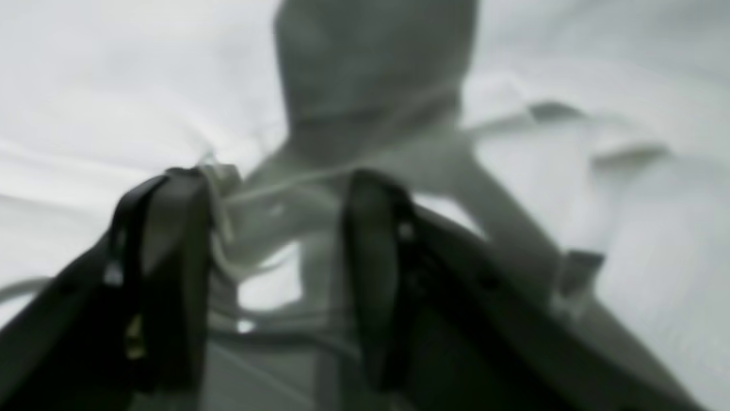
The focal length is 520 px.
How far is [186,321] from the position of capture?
0.08 metres

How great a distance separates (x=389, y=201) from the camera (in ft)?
0.31

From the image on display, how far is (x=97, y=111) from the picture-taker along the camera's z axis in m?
0.12

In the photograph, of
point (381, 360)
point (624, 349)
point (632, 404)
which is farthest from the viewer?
point (624, 349)

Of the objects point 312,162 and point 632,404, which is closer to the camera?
point 632,404

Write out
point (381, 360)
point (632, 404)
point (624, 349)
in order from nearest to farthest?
point (632, 404)
point (381, 360)
point (624, 349)

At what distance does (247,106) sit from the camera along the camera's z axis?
123 mm

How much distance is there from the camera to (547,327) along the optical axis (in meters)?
0.07

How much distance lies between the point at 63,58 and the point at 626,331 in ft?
0.50

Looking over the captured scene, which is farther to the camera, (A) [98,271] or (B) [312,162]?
(B) [312,162]

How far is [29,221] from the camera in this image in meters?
0.12

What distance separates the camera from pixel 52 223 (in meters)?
0.12

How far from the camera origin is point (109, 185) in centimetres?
11.9

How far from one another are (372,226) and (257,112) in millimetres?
44

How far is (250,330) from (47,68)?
7.8cm

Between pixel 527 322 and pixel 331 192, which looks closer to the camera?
pixel 527 322

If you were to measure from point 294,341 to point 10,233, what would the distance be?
75mm

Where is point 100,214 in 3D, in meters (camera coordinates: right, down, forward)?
(-0.066, 0.002, 0.119)

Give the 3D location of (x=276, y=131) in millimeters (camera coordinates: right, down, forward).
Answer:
(-22, -18, 124)

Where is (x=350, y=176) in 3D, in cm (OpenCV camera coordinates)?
(-0.4, -0.7, 12.6)

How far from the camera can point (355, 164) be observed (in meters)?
0.13

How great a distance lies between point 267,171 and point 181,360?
2.10 inches

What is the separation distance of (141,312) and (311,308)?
0.137ft
